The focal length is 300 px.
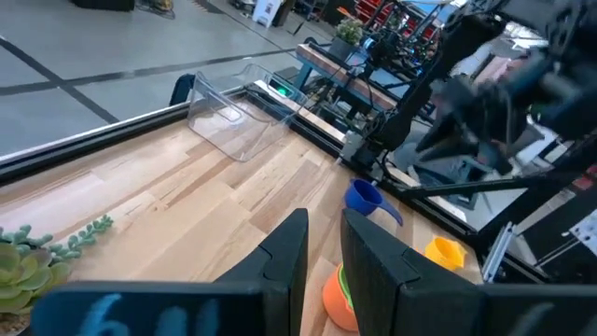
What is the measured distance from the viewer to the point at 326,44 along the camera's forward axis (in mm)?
2060

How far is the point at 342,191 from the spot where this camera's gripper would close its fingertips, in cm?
58.5

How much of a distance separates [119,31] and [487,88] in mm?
3252

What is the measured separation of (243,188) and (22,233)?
12.41 inches

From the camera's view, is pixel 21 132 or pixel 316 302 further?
pixel 21 132

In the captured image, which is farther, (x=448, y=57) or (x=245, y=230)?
(x=448, y=57)

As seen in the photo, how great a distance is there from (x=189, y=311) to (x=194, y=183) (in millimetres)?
479

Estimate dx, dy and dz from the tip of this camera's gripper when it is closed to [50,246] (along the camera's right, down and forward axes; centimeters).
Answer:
(-26.7, 5.9, 19.8)

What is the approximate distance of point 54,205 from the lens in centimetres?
35.1

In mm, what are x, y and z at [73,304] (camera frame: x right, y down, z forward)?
(-26, 16, 35)

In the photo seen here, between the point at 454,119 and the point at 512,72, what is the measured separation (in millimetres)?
89

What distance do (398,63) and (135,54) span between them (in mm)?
2171

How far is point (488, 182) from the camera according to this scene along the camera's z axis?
707 millimetres

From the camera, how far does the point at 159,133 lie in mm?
542

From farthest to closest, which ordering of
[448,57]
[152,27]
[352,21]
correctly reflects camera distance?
[152,27]
[352,21]
[448,57]

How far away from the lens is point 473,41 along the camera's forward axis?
582 mm

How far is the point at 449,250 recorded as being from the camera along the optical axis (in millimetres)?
634

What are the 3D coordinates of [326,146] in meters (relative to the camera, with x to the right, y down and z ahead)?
(0.068, -0.066, 0.804)

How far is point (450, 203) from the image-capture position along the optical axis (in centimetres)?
89.9

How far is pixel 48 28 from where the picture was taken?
223.6 centimetres

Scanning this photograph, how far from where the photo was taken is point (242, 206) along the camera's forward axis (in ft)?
1.637

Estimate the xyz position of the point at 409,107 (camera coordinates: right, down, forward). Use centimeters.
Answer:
(24.4, -14.2, 67.8)

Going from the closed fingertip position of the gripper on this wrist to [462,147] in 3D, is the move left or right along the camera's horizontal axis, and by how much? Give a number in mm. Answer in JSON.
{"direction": "right", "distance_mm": 225}

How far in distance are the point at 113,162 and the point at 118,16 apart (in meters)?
3.343

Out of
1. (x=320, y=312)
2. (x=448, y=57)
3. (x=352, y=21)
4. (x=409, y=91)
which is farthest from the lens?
(x=352, y=21)

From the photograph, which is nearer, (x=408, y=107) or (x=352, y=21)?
(x=408, y=107)

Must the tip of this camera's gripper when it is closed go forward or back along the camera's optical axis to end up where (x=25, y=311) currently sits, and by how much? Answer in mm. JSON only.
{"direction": "forward", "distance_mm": 101}
